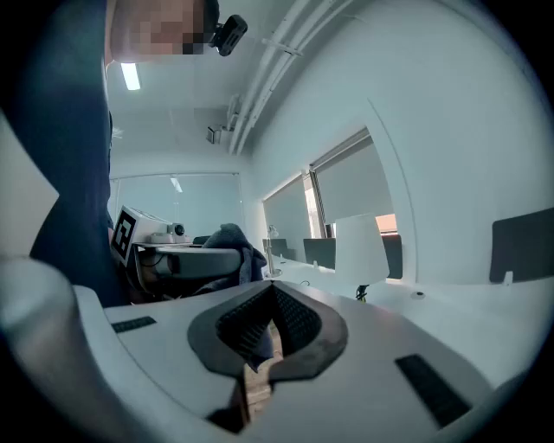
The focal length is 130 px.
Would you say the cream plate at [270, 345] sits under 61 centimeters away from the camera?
There isn't a cream plate in this view.
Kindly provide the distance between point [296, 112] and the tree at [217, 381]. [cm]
I can't spot any tree.
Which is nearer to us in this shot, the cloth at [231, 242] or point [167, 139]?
That's the cloth at [231, 242].
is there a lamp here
yes
